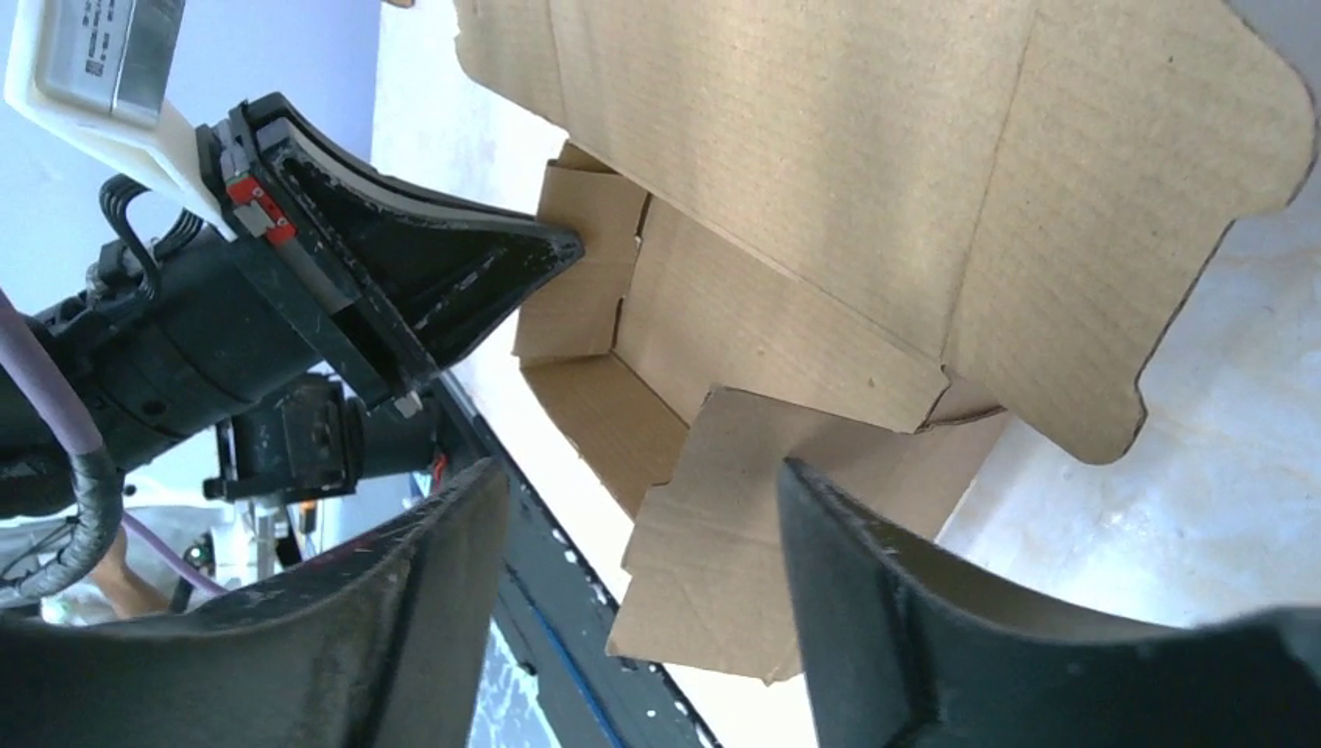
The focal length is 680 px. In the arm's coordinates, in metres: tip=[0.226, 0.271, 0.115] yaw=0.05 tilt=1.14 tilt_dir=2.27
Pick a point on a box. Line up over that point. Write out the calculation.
Box: at (823, 167)
Spot straight below the gripper: (904, 433)
Offset right in the image ≈ 0.021 m, after correcting for the viewing angle (in raw pixels, the point is left of the landing spot)
Offset up in the image ≈ 0.067 m
Image right, in the arm's axes = (cos(yaw), sin(yaw)) = (cos(0.05), sin(0.05)) = (0.999, 0.050)
Image up, in the arm's axes = (-sin(yaw), cos(yaw)) = (-0.050, 0.999)
Move = offset right × image right + offset up × image up = 0.021 × (0.999, 0.050) + 0.067 × (-0.050, 0.999) = (0.018, 0.068) m
Goal = tip + move = (0.226, 0.271) + (0.018, 0.068) = (0.244, 0.339) m
Distance to move = √(0.018² + 0.068²) = 0.070 m
Lined up before the move (within 0.02 m)? 0.070 ≥ 0.02, so no
